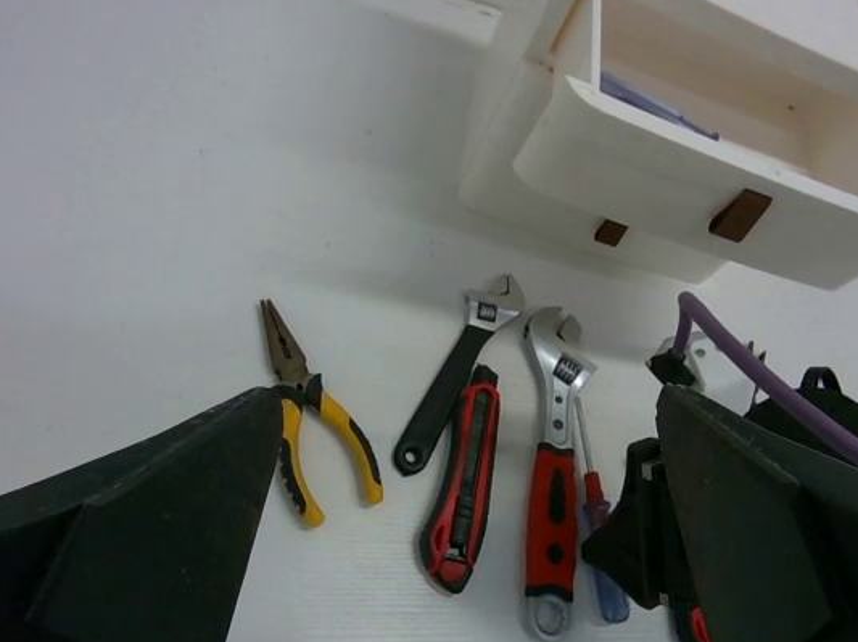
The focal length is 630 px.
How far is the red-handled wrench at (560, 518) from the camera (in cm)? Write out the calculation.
Real size ≈ 24.7 cm
Edge pixels: (559, 308), (561, 636)
Size in the image = √((561 − 559)² + (636 − 308)²) = 328 px
Distance from the camera = focal length × real size ÷ size in the image = 630 × 24.7 ÷ 328 = 47.4 cm
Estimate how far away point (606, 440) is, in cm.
49.5
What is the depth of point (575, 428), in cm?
49.1
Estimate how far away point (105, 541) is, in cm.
8.4
